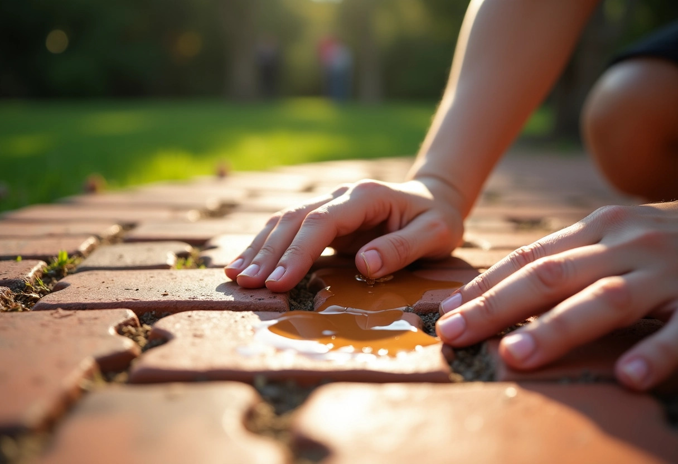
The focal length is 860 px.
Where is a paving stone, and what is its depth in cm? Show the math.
Position in the image: (260, 357)
Edges: (146, 352), (446, 368)
Span in the image = √((446 - 146)² + (368 - 352)²) = 300 px
True span ≈ 17.5 cm
Distance from the camera = focal length · true span / span in the image = 860 · 17.5 / 300 = 50.2 cm
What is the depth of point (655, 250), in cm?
51.7
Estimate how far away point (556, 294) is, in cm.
52.0
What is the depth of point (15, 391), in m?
0.450
